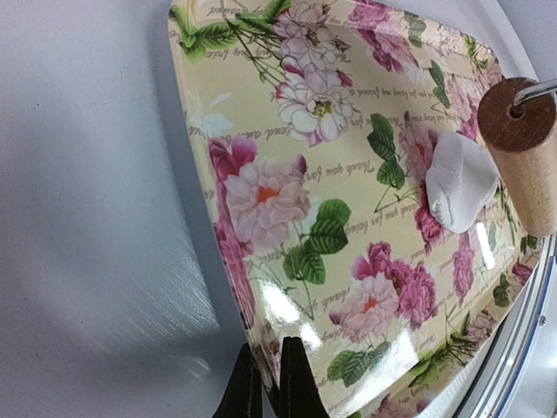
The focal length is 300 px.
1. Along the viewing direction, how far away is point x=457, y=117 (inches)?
6.5 inches
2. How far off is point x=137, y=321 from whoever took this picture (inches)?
3.3 inches
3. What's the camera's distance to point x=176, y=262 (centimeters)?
9.1 centimeters
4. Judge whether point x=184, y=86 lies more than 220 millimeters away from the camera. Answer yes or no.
No
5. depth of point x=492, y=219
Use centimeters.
17.3 centimeters
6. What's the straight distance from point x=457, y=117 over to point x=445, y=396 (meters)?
0.188 meters
